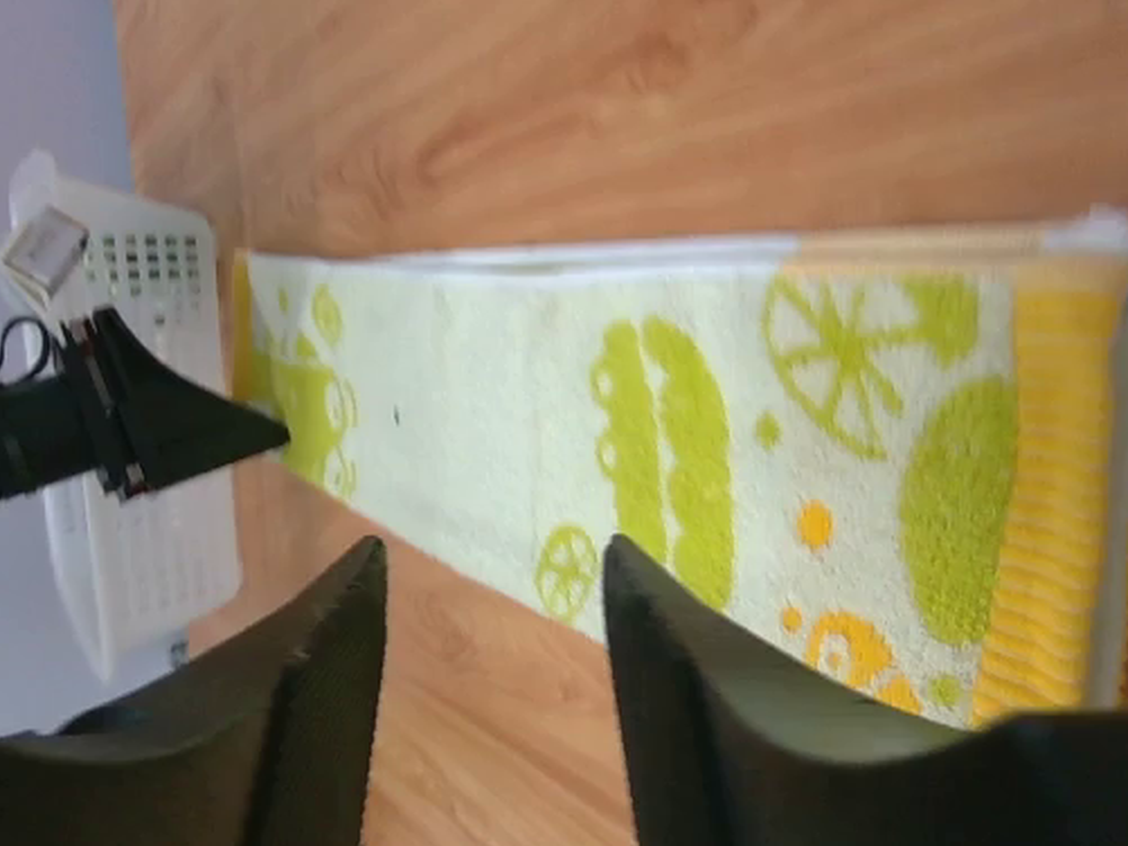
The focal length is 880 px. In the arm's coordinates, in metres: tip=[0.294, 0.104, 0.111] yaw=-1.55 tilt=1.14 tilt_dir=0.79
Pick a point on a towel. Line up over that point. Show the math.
Towel: pixel (870, 435)
Going straight down, the gripper lands at: (851, 492)
Offset right in the picture ≈ 0.003 m
Offset up in the picture ≈ 0.014 m
Picture right, in the arm's axes = (cos(yaw), sin(yaw)) = (cos(-1.55), sin(-1.55)) = (0.021, -1.000)
Picture up, in the arm's axes = (-sin(yaw), cos(yaw)) = (1.000, 0.021)
Move = offset right × picture right + offset up × picture up = 0.003 × (0.021, -1.000) + 0.014 × (1.000, 0.021) = (0.014, -0.003) m
New position = tip + move = (0.294, 0.104) + (0.014, -0.003) = (0.308, 0.101) m
Length of the move = √(0.014² + (-0.003)²) = 0.014 m
Lined up before the move (within 0.02 m)? 0.014 < 0.02, so yes
